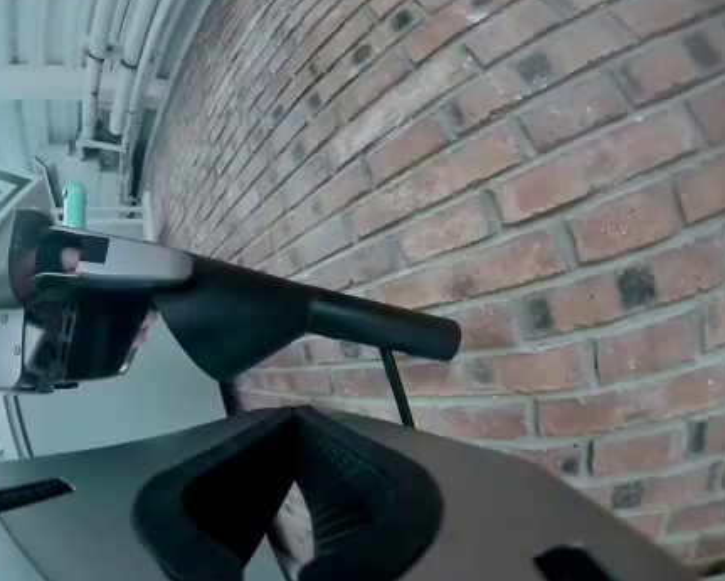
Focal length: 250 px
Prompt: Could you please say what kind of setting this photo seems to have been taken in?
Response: It seems to be an indoor space with exposed building materials and pipework.

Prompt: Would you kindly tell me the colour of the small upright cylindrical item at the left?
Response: It is teal green.

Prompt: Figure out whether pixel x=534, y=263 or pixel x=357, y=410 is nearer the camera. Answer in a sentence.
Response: Between pixel x=357, y=410 and pixel x=534, y=263, the lens is nearest to pixel x=534, y=263.

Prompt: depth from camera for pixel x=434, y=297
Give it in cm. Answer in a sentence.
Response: The range from the camera to pixel x=434, y=297 is 31.4 centimeters.

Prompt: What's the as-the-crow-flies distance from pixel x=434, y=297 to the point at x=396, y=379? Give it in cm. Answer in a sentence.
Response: The 3D distance between pixel x=434, y=297 and the point at x=396, y=379 comes to 11.5 centimeters.

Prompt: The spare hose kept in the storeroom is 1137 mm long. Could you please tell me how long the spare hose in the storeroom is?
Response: 1137 mm

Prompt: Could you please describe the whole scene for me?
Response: The photo is a tilted, wide-angle view dominated by a curved-looking brick wall. A dark tube-like object with a silvery part extends from the left, and a grey device with a dark, padded-looking opening fills the bottom. Pale pipes run along the upper left.

